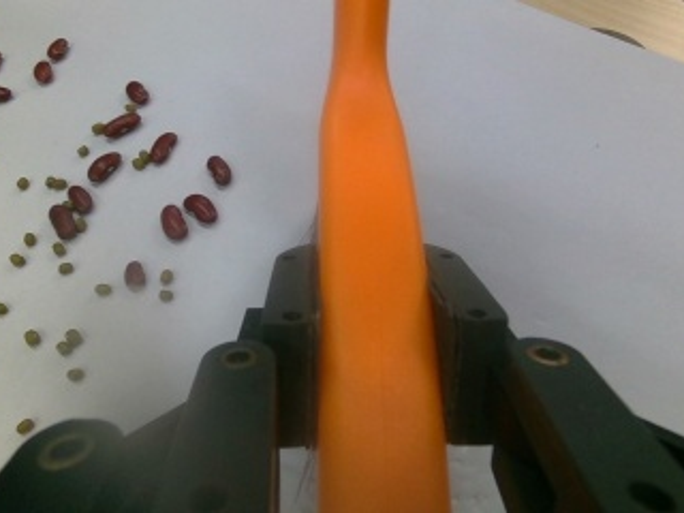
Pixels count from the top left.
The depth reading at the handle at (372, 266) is 87 millimeters.
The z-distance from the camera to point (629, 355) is 159 millimeters.
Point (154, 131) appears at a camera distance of 204 millimeters.
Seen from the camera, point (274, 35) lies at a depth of 242 millimeters.
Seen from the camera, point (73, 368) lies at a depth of 148 millimeters.
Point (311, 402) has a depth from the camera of 79 millimeters.
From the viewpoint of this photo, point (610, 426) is 56 millimeters away.
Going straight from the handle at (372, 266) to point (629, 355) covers 120 millimeters.
